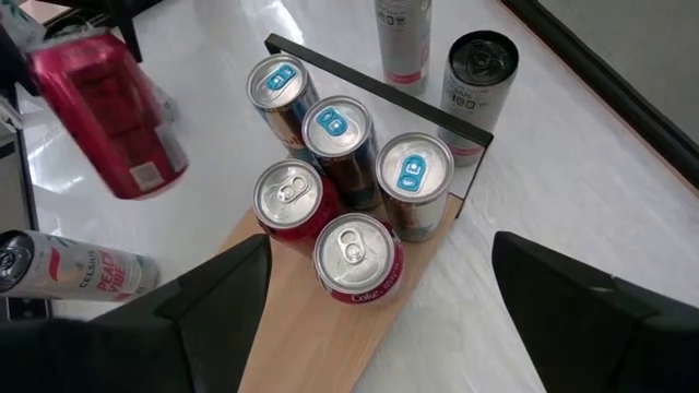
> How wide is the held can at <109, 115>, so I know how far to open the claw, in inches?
2.7 in
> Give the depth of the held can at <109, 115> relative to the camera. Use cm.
24.9 cm
